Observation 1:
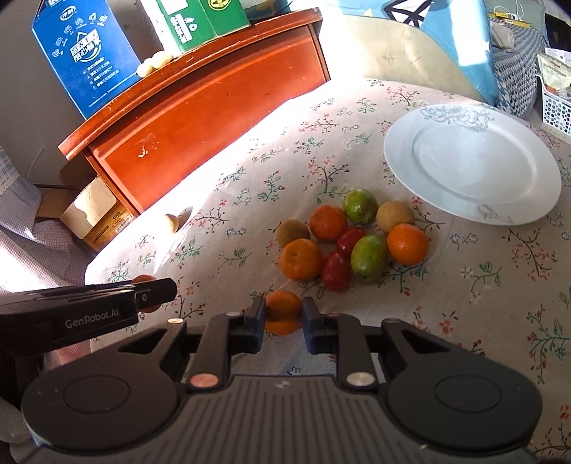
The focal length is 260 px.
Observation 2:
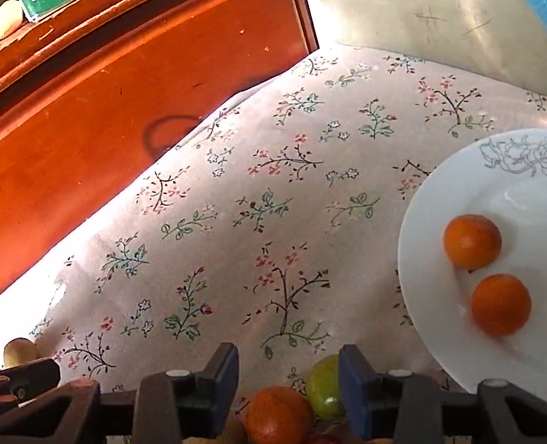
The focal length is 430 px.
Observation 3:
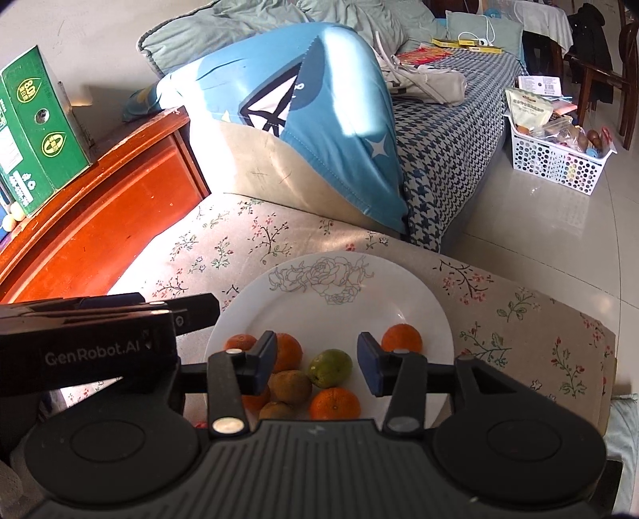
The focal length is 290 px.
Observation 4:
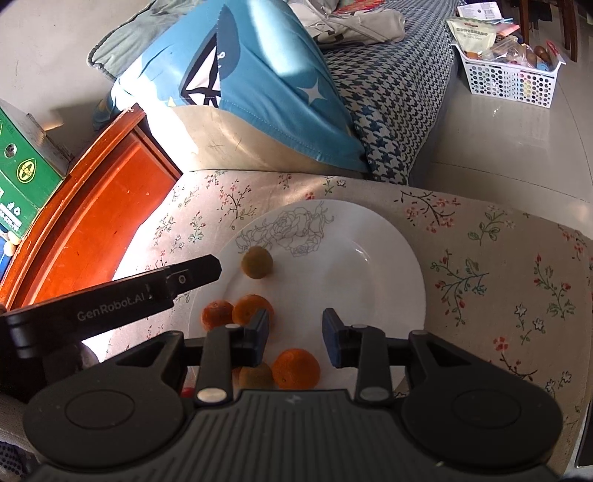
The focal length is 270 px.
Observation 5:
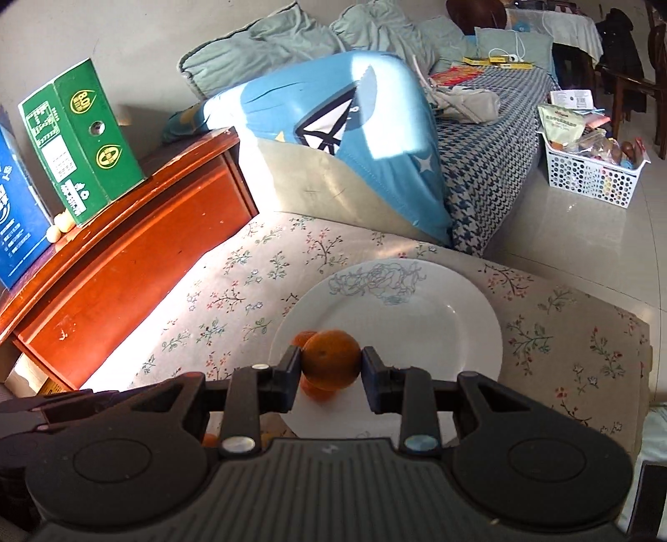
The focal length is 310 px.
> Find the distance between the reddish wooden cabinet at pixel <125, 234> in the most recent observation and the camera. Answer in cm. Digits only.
36.5
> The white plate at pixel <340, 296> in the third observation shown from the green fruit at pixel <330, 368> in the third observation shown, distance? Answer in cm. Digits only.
8.2
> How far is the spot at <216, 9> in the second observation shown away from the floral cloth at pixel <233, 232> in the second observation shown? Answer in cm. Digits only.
22.0
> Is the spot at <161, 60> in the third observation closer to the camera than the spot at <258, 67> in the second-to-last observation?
Nope
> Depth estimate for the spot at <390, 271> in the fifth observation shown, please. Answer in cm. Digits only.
31.4
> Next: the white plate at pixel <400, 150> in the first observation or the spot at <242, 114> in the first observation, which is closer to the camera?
white plate at pixel <400, 150> in the first observation
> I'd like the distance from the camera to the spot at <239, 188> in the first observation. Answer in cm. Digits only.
32.0
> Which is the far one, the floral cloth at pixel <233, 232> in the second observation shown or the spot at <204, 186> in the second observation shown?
spot at <204, 186> in the second observation shown
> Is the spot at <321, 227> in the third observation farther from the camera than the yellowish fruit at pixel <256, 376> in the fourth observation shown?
Yep
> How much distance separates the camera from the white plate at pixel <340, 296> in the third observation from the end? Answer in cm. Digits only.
26.5
